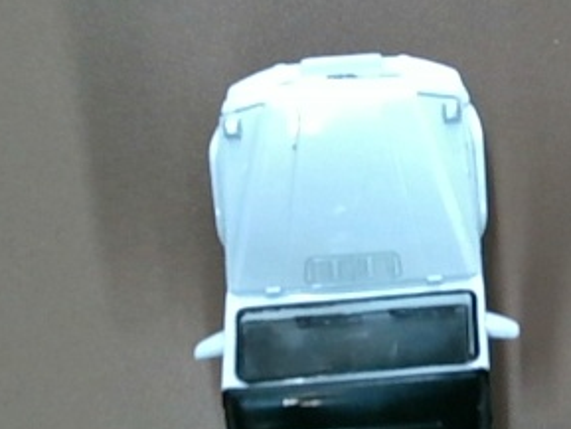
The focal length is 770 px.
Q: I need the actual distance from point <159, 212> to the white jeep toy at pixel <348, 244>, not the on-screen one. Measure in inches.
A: 2.1 in
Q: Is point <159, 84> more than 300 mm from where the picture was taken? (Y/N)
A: N
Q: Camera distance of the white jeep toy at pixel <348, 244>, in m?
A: 0.134 m
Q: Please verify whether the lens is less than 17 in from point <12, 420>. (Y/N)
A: Y
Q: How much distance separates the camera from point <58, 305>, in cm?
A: 18.0 cm
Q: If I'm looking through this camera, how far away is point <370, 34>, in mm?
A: 159 mm
